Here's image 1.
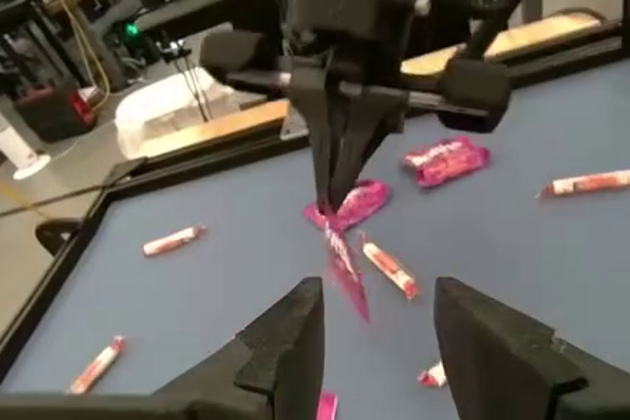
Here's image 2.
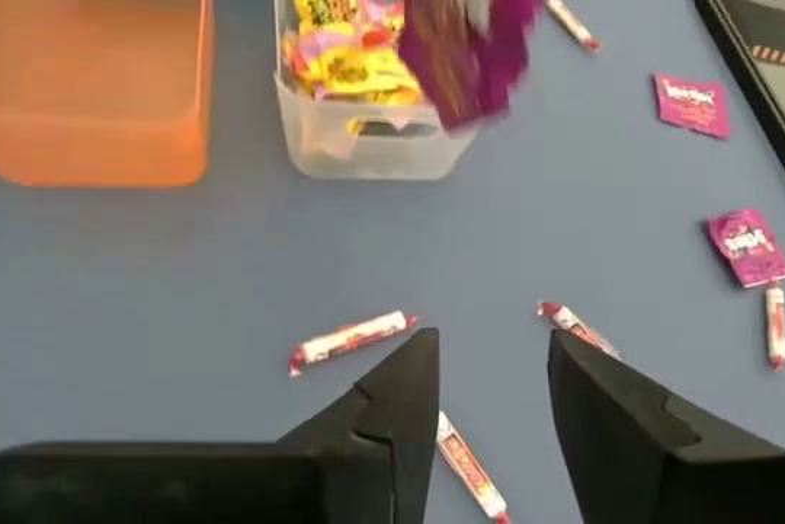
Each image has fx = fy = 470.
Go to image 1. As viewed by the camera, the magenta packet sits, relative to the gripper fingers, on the right.
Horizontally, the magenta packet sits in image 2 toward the right.
